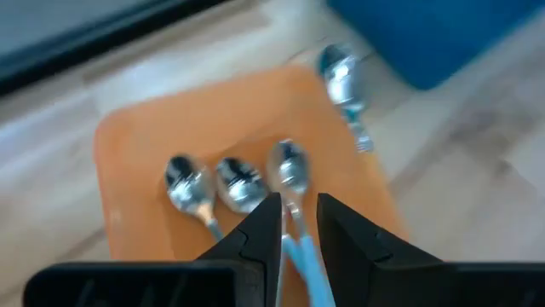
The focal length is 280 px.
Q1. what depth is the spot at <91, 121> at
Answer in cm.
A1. approx. 20.7 centimeters

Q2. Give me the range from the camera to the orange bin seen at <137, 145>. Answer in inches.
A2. approx. 6.4 inches

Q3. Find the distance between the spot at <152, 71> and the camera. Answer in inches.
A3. approx. 9.0 inches

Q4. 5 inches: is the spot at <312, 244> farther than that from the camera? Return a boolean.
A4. true

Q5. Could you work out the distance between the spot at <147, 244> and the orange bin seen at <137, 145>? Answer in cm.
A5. approx. 6.4 centimeters

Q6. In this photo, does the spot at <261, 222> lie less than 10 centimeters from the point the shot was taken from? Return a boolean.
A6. true

